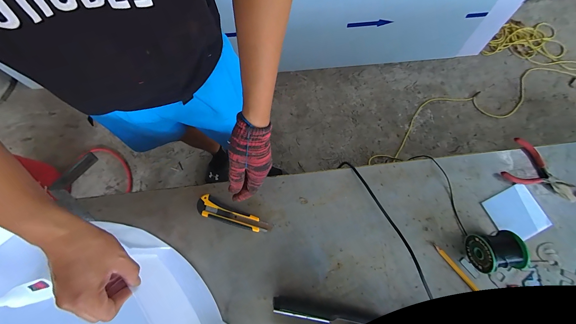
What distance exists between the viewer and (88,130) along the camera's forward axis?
1.38 m

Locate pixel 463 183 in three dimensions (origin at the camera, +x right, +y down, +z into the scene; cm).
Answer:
(38.9, 4.7, 54.6)

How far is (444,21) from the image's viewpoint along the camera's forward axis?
122.3cm

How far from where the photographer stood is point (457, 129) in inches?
55.02

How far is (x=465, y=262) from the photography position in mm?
501

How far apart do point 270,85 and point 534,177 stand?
2.033 ft

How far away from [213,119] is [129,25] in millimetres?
334

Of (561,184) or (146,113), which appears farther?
(561,184)

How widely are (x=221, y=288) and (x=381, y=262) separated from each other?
326 mm

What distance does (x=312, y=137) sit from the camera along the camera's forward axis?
1.35 metres

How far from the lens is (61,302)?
29.4 centimetres

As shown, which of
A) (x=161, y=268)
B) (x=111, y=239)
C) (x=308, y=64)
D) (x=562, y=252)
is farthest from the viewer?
(x=308, y=64)

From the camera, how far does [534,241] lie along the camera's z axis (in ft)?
1.71

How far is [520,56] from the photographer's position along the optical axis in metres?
1.51

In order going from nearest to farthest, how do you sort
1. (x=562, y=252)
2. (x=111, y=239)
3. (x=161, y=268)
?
(x=111, y=239), (x=161, y=268), (x=562, y=252)

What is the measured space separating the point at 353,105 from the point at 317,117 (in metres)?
0.21

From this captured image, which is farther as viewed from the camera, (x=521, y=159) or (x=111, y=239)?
(x=521, y=159)

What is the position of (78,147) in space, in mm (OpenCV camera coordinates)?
(-1157, -78, 1360)

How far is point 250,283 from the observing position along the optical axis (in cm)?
49.3

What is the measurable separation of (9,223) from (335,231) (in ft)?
1.58

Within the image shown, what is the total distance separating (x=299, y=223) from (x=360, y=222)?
5.07 inches

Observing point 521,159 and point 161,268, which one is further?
point 521,159

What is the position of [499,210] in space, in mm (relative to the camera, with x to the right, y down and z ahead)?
(447, 102, 521)
